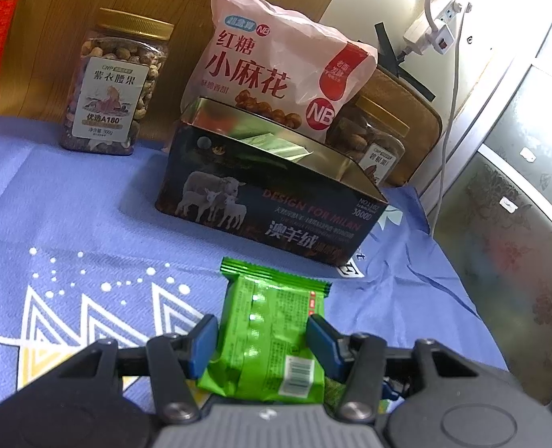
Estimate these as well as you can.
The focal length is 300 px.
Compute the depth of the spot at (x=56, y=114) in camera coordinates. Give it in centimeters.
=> 29 cm
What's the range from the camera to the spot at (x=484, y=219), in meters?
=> 0.52 m
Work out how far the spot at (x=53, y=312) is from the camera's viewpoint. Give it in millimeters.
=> 127 mm
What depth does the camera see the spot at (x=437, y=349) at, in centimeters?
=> 8 cm
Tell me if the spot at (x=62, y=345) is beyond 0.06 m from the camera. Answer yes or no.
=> yes
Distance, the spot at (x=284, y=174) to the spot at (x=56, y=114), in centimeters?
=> 30 cm
